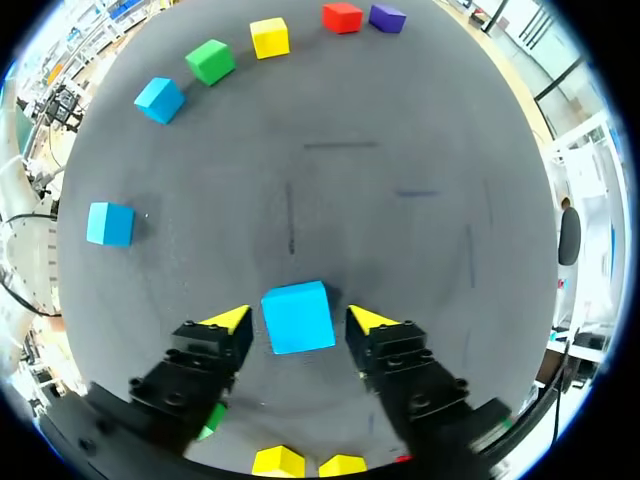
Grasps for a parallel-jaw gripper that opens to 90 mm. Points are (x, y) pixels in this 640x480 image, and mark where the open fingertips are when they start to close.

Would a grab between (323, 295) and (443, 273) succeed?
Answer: No

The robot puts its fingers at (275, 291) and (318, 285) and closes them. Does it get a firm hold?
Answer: No

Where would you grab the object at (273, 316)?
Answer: [[255, 317], [347, 302]]

